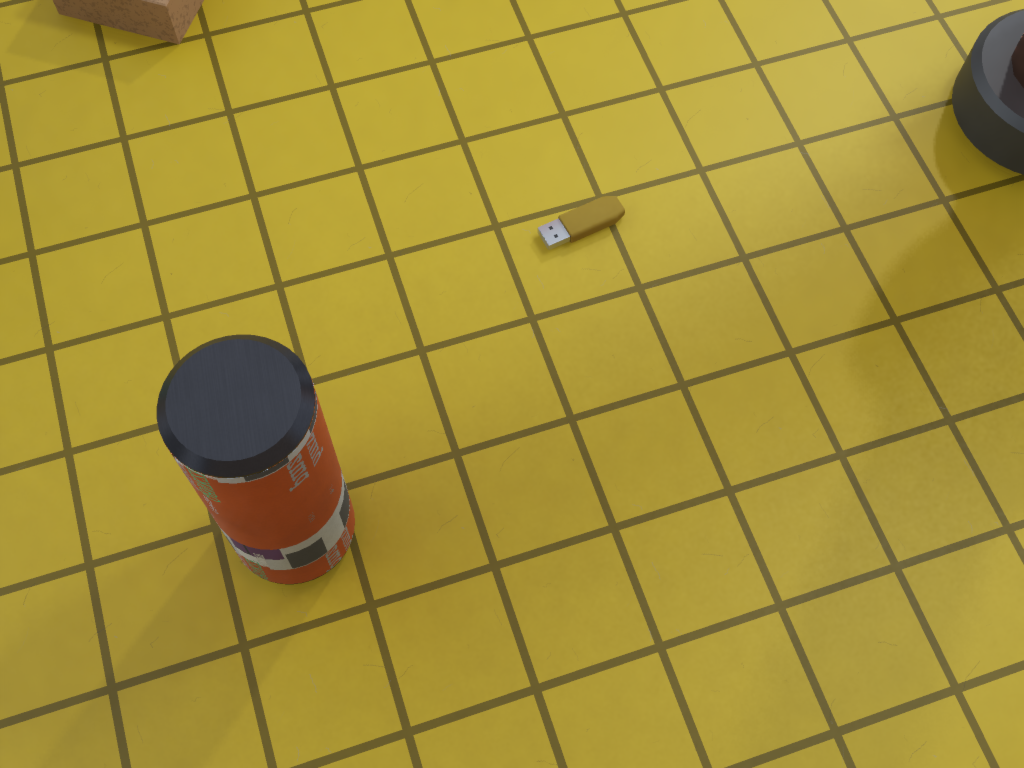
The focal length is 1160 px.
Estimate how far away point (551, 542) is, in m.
0.51
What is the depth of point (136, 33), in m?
0.63
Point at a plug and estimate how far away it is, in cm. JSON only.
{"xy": [582, 221], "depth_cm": 57.1}
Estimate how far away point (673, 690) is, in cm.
48.1
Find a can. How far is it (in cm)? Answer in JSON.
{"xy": [259, 455], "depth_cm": 38.0}
